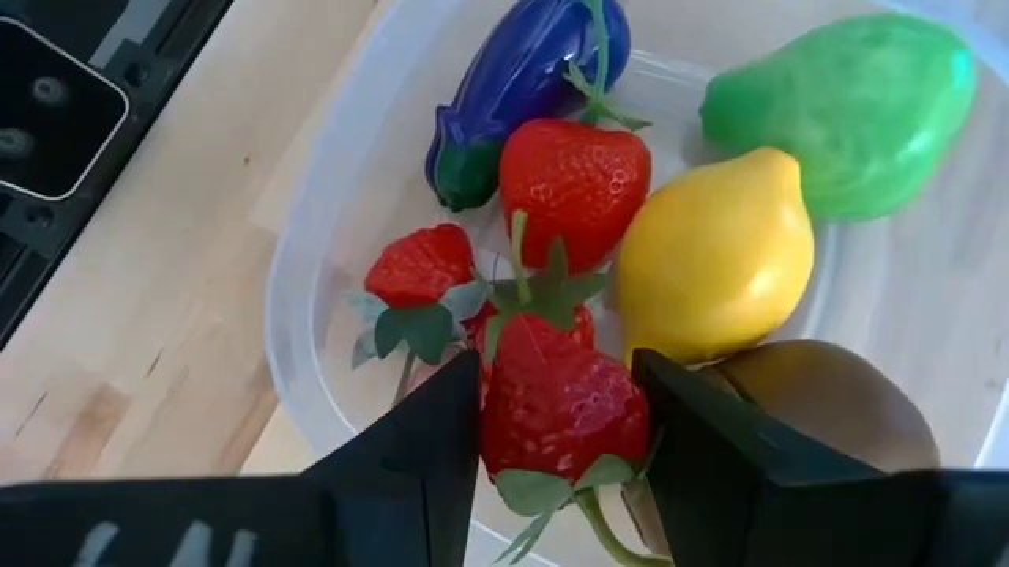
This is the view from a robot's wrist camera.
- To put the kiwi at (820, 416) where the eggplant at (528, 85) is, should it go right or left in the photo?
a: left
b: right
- a: left
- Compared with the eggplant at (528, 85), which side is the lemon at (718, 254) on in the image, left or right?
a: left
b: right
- b: right
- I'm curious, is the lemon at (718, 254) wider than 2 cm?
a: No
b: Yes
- b: Yes
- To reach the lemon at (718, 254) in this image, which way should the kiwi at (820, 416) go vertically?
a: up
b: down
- a: up
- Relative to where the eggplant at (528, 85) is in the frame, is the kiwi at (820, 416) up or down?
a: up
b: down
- b: down
